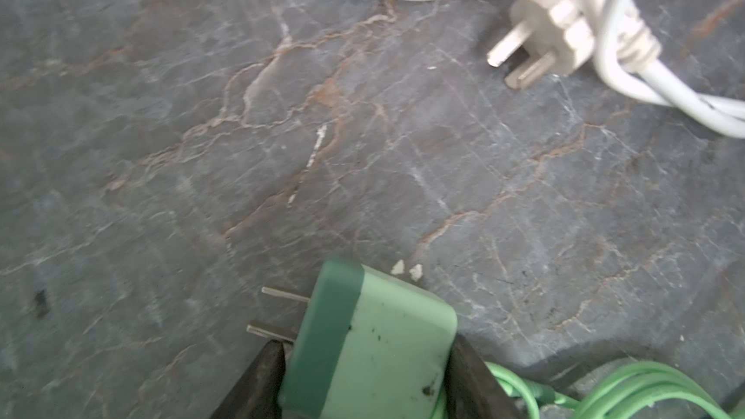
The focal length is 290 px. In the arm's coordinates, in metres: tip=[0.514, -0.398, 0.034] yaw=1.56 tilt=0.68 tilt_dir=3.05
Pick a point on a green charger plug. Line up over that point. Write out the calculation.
Green charger plug: pixel (374, 314)
Spot straight below the gripper: (364, 360)
Offset right in the picture ≈ 0.002 m
Offset up in the picture ≈ 0.016 m
Picture right, in the arm's axes = (cos(yaw), sin(yaw)) = (cos(1.56), sin(1.56)) = (0.011, 1.000)
Picture up, in the arm's axes = (-sin(yaw), cos(yaw)) = (-1.000, 0.011)
Move = offset right · picture right + offset up · picture up = 0.002 · (0.011, 1.000) + 0.016 · (-1.000, 0.011) = (-0.016, 0.002) m
New position = tip + move = (0.514, -0.398) + (-0.016, 0.002) = (0.498, -0.396) m
Distance to move = √((-0.016)² + 0.002²) = 0.016 m
Lined up before moving (within 0.02 m)? 0.016 < 0.02, so yes
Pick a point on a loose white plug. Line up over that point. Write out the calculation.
Loose white plug: pixel (550, 30)
Spot straight below the gripper: (364, 360)
Offset right in the picture ≈ 0.069 m
Offset up in the picture ≈ 0.108 m
Picture right, in the arm's axes = (cos(yaw), sin(yaw)) = (cos(1.56), sin(1.56)) = (0.011, 1.000)
Picture up, in the arm's axes = (-sin(yaw), cos(yaw)) = (-1.000, 0.011)
Move = offset right · picture right + offset up · picture up = 0.069 · (0.011, 1.000) + 0.108 · (-1.000, 0.011) = (-0.107, 0.070) m
New position = tip + move = (0.514, -0.398) + (-0.107, 0.070) = (0.407, -0.328) m
Distance to move = √((-0.107)² + 0.070²) = 0.128 m
Lined up before moving (within 0.02 m)? 0.128 ≥ 0.02, so no
